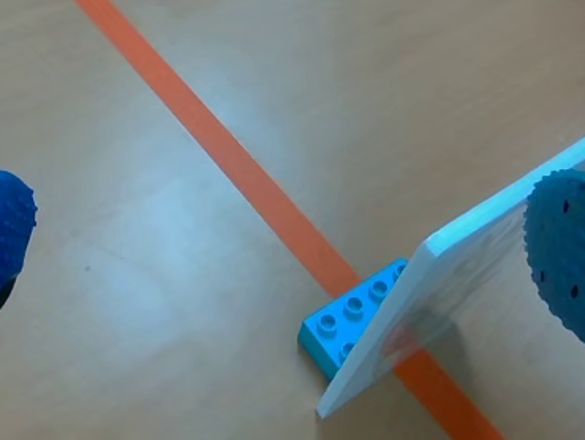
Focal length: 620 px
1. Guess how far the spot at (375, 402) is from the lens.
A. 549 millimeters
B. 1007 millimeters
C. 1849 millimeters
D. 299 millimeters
D
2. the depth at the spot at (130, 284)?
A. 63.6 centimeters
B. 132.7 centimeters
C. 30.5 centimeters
C
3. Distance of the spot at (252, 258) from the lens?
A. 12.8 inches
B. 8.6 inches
A
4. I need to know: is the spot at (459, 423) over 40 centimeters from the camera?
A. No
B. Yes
A
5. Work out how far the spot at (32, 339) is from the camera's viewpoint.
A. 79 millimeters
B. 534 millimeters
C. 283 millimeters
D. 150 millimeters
C
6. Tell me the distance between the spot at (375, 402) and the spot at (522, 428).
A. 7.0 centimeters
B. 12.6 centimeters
A
